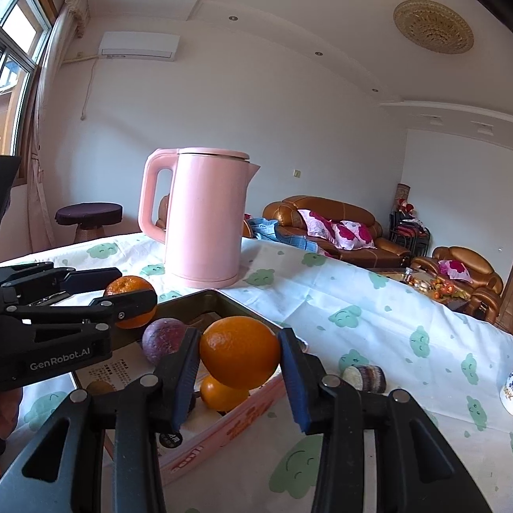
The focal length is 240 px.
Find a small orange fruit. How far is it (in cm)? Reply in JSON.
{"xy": [240, 351], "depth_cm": 10.3}
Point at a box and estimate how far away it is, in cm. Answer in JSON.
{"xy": [205, 431], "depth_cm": 12.8}
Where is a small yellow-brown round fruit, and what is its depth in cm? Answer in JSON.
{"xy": [220, 397], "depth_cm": 17.9}
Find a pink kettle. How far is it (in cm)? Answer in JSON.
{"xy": [209, 180], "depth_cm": 34.7}
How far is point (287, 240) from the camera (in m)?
1.66
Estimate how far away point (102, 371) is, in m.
0.20
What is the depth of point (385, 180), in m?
3.45
